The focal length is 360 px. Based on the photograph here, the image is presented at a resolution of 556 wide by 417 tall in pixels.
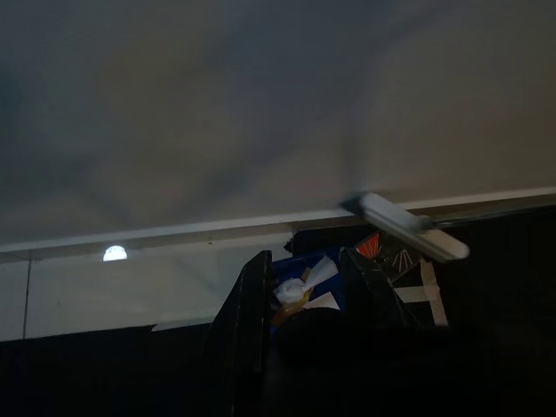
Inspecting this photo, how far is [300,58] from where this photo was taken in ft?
0.918

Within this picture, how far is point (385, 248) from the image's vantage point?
70.5cm

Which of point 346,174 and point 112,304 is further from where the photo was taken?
point 112,304

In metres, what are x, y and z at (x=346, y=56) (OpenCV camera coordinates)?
(0.053, -0.124, 0.283)

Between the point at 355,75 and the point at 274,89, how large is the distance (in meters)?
0.073

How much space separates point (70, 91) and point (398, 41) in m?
0.265

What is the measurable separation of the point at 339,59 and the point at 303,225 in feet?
1.404

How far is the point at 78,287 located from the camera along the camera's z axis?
0.668 meters

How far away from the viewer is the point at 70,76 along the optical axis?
10.48 inches

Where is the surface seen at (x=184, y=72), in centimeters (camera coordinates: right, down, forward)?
(-7.6, -10.8, 27.8)

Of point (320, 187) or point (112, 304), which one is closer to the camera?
point (320, 187)

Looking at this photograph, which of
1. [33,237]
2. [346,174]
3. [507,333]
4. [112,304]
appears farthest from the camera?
[112,304]

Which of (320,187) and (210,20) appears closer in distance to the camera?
(210,20)

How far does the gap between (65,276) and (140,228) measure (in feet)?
0.680

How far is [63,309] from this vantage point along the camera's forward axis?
656 mm

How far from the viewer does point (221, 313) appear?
0.100m

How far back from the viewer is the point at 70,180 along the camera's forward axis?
0.415 m

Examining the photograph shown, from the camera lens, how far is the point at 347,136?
40.2 centimetres

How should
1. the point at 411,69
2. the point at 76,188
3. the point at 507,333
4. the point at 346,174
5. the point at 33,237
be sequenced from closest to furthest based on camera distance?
1. the point at 507,333
2. the point at 411,69
3. the point at 76,188
4. the point at 346,174
5. the point at 33,237

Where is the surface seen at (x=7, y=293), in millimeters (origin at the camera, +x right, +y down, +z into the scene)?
(-516, 160, 660)

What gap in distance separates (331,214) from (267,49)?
1.376ft

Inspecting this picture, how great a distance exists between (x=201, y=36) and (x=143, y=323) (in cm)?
56.6

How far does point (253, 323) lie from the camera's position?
8.6 centimetres
